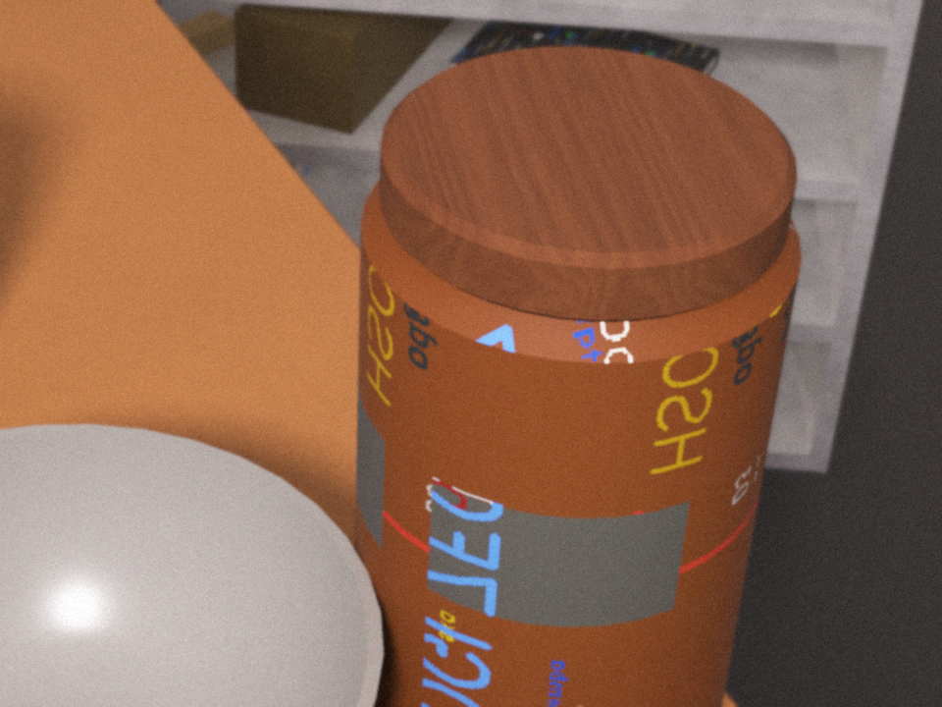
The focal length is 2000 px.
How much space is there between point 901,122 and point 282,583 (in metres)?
1.88

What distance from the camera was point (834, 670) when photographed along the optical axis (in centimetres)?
153.8

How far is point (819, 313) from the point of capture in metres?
1.65

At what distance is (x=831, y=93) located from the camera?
1667 millimetres

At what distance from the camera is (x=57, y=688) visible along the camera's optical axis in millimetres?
457

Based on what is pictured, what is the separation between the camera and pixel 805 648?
1.55 meters

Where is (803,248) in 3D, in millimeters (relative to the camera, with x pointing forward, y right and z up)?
(1726, 287, 90)

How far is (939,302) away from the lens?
1.94 meters

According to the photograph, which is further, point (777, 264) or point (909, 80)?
point (909, 80)

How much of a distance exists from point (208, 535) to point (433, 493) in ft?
0.29

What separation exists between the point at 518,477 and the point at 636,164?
2.45 inches

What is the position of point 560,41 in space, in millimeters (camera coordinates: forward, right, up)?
(1686, 76, 263)

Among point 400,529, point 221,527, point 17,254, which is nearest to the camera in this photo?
point 400,529

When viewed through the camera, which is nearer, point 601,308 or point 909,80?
point 601,308

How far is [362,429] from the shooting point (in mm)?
404

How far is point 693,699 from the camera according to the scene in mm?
424

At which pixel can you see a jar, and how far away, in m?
[568, 378], 0.356 m

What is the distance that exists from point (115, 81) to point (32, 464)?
26.7 centimetres
